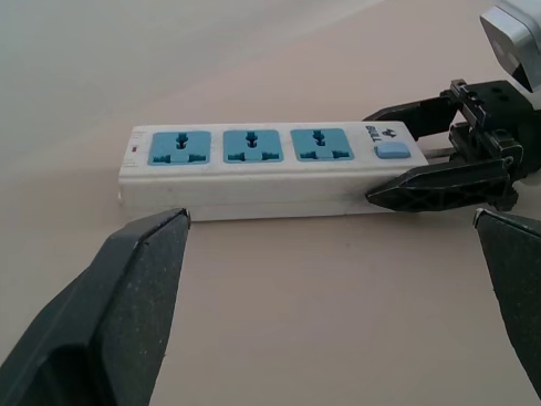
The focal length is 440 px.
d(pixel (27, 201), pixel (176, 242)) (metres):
0.227
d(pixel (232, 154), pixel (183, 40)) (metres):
0.278
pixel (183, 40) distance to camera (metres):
0.477
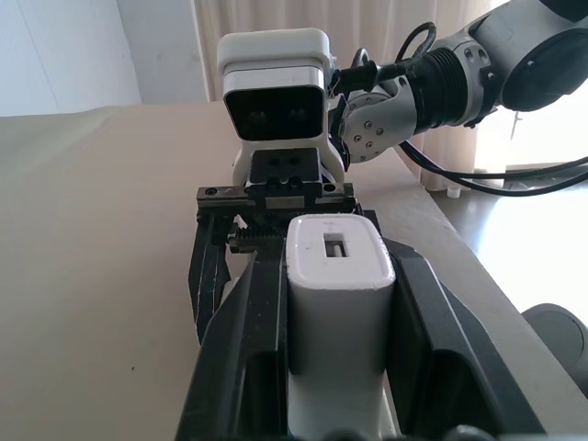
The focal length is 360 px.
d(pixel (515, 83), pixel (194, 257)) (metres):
0.252
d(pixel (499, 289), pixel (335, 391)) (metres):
0.152
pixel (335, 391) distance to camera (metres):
0.083
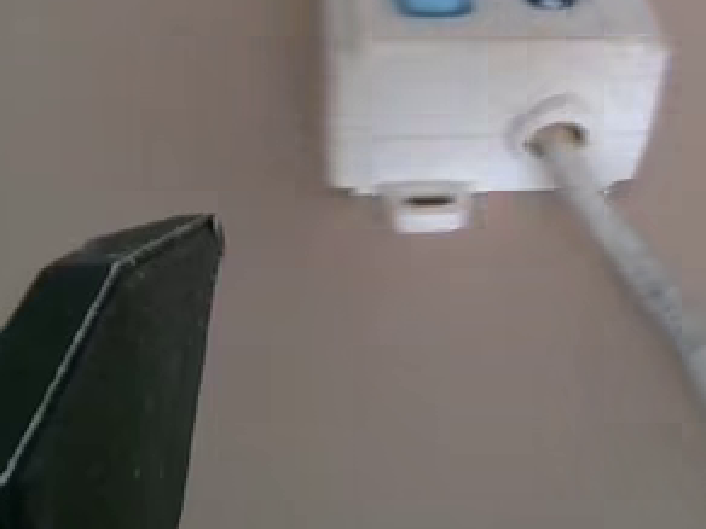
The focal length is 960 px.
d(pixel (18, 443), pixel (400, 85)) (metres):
0.122
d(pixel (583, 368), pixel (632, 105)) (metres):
0.052
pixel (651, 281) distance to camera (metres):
0.184
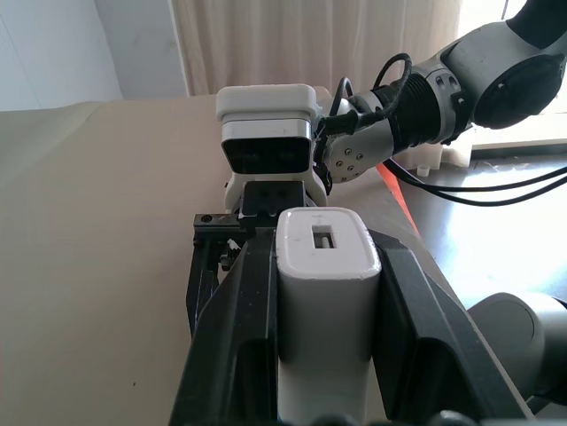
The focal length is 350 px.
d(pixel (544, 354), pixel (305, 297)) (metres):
0.314
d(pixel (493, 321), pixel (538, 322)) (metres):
0.042
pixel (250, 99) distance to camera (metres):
0.157
